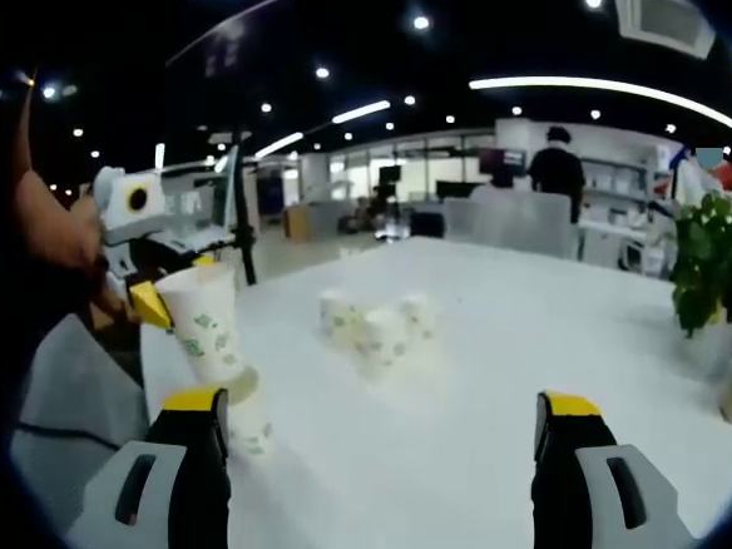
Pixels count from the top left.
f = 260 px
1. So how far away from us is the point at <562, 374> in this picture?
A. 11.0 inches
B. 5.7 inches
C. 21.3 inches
A.
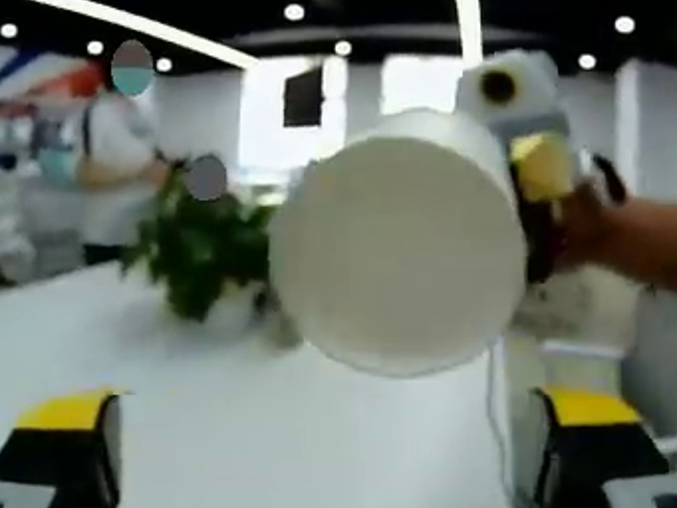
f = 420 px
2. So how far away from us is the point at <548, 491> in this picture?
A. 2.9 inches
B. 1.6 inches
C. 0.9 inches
A.
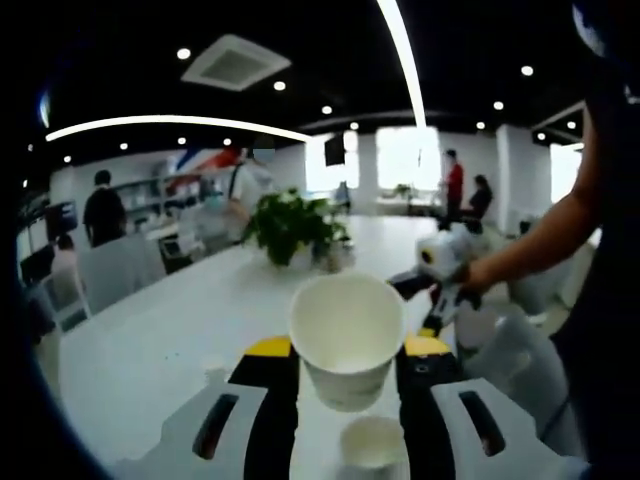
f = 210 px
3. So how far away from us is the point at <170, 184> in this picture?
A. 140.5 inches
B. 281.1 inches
A.
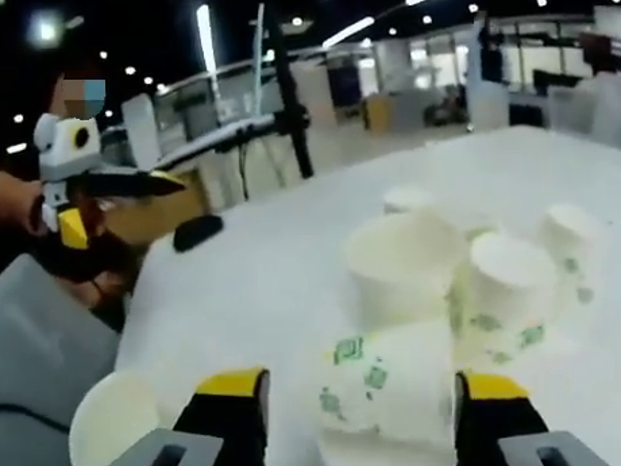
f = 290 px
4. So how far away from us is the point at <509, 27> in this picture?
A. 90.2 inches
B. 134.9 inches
B.
